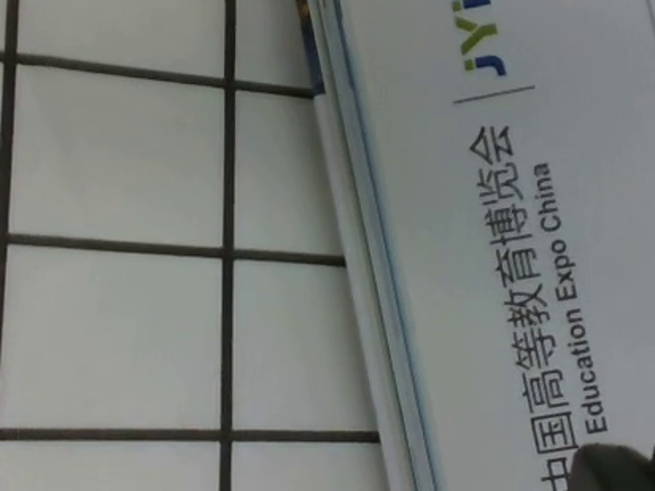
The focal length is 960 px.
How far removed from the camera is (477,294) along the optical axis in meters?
0.223

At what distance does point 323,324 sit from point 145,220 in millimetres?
49

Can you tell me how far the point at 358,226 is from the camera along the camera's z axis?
0.231 meters

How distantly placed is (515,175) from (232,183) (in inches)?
2.61

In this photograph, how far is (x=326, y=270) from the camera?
231 mm

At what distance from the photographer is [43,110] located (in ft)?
0.708

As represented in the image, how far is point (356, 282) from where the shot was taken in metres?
0.230

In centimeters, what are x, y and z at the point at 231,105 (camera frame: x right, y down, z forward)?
(-2.3, -3.4, 23.3)

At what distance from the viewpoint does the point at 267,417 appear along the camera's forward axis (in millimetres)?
217

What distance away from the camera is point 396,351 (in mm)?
225

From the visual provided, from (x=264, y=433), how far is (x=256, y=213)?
5.2 cm

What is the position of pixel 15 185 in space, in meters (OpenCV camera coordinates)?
(-0.069, -0.013, 0.209)

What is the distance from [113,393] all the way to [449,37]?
0.370ft

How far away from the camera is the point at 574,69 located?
0.232 meters

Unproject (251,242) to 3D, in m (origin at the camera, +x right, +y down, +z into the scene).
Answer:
(-0.018, -0.001, 0.226)

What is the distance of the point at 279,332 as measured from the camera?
0.223 metres

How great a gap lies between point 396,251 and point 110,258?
0.066 m
